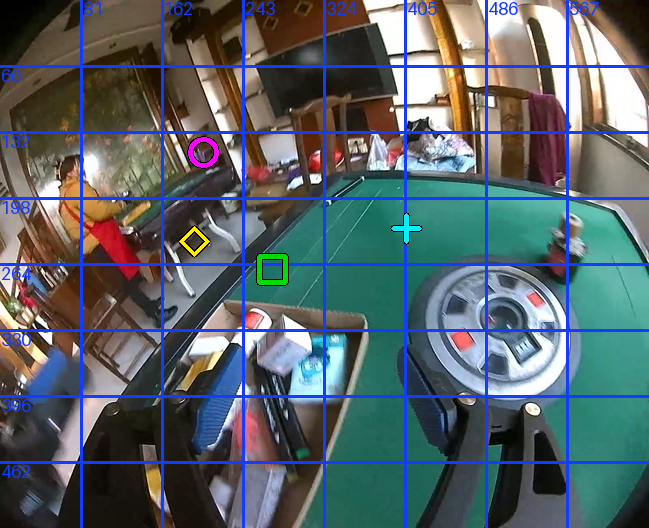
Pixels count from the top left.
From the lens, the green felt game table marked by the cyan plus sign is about 39.6 centimetres away.
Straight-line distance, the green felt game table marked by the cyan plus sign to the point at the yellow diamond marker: 271.0 centimetres.
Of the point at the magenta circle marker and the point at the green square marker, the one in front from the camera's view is the point at the green square marker.
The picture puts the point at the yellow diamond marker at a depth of 256.5 centimetres.
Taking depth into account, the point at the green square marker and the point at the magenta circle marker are 317.3 centimetres apart.
